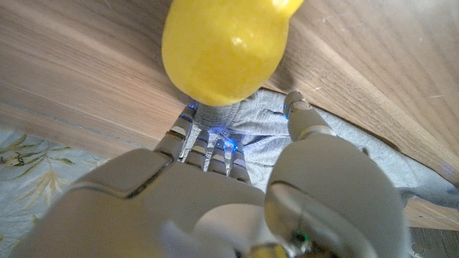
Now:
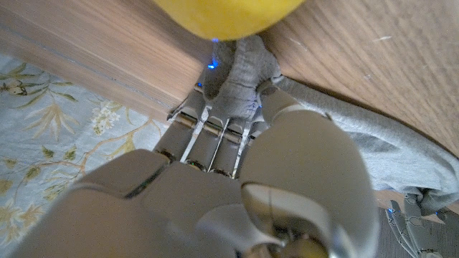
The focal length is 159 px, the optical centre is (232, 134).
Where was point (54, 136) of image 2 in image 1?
[47, 203]
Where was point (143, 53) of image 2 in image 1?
[148, 112]
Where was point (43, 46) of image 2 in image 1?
[54, 118]
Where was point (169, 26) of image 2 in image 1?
[172, 91]
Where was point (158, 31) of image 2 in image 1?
[163, 96]
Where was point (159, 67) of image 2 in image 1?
[161, 121]
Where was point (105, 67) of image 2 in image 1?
[110, 127]
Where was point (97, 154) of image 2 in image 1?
hidden
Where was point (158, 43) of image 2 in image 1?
[162, 103]
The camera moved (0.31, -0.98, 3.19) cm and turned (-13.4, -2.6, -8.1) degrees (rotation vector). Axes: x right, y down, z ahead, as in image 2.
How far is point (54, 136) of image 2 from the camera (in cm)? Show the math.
Same point in image 1: (47, 203)
Lens distortion: small, but non-square pixels can throw off triangulation
Depth by eye ≈ 46.3 cm
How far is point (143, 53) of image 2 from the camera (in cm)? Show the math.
Same point in image 1: (148, 112)
Lens distortion: small, but non-square pixels can throw off triangulation
Depth by eye ≈ 18.4 cm
